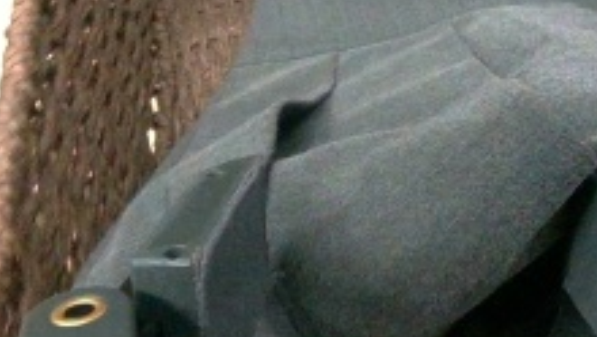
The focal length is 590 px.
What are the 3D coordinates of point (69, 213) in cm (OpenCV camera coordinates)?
(-6.5, 1.3, 17.7)

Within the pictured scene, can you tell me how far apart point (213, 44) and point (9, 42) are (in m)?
0.160

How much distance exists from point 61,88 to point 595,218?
0.532 feet

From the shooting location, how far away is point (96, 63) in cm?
23.2

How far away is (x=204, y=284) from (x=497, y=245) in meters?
0.046

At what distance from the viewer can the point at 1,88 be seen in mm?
164

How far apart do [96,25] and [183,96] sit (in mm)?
76

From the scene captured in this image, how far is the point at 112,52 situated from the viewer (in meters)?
0.250

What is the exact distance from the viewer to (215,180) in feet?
0.310

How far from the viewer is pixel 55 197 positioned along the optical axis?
0.562 feet

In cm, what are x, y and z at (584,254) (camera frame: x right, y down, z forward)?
(4.5, 1.3, 8.9)

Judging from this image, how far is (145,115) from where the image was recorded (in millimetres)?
281

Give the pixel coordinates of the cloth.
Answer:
(424, 164)

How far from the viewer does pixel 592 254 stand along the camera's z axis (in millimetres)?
86

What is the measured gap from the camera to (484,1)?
272 millimetres
